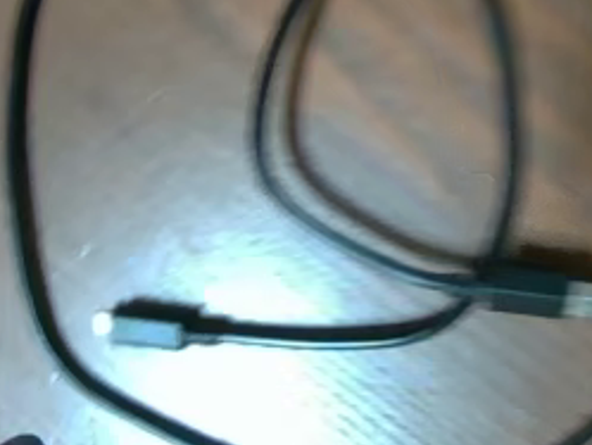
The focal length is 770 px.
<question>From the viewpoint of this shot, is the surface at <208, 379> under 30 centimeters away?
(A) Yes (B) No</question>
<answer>(A)</answer>
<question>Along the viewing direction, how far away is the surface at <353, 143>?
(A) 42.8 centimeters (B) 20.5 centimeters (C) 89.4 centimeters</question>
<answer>(B)</answer>
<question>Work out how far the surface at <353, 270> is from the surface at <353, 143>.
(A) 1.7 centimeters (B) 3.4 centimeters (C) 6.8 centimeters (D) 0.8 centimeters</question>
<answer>(B)</answer>
